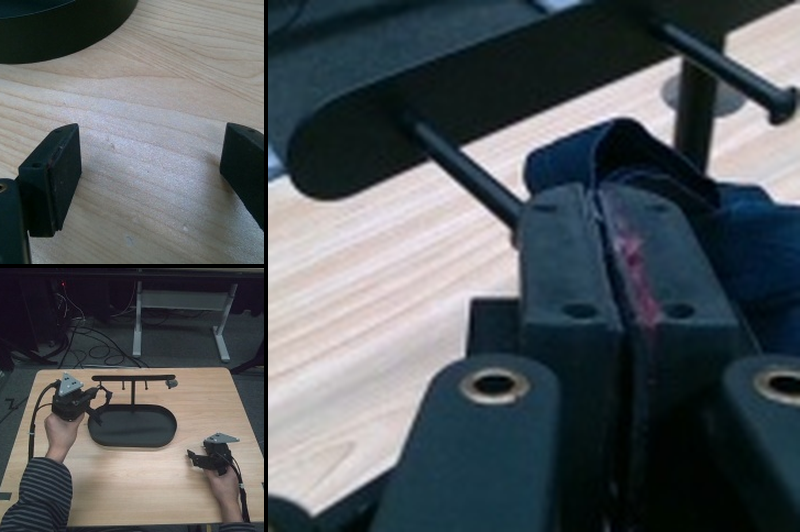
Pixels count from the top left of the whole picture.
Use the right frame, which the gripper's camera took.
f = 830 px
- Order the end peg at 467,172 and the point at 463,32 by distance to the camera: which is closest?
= end peg at 467,172
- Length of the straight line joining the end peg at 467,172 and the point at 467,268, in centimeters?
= 24.4
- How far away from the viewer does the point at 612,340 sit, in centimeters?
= 8.0
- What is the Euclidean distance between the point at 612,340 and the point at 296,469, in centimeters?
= 27.4
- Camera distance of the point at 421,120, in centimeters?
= 16.0
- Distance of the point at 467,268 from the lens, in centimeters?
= 39.5
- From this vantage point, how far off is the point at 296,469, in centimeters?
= 32.5
